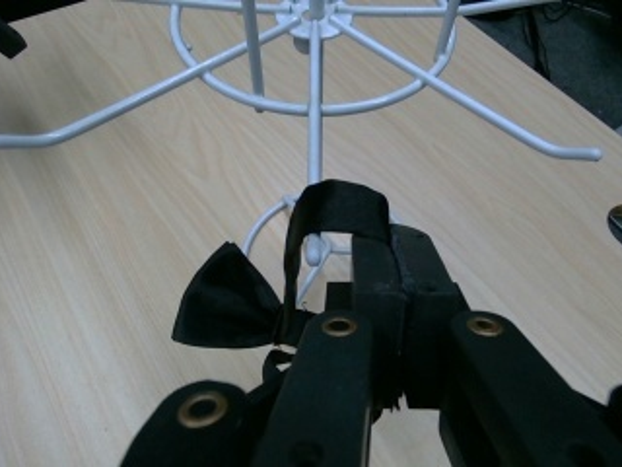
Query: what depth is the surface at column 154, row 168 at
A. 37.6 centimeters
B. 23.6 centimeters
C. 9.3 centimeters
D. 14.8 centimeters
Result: A
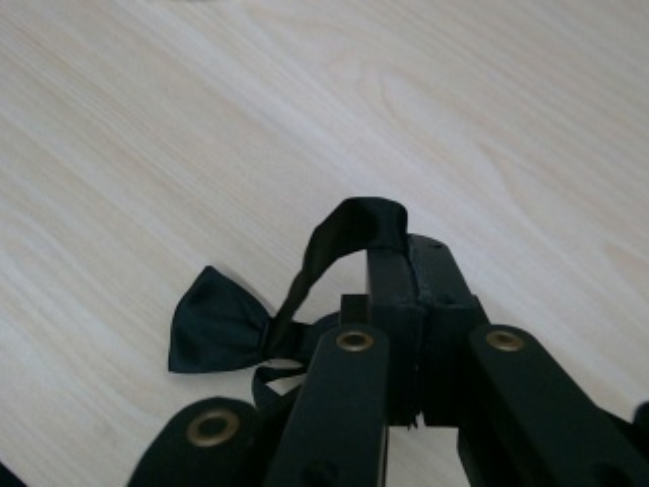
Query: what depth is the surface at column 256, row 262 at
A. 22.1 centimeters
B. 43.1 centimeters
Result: A
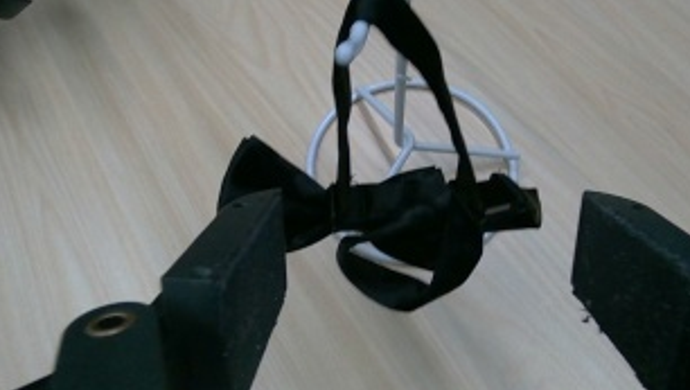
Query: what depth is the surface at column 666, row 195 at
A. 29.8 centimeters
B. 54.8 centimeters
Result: A
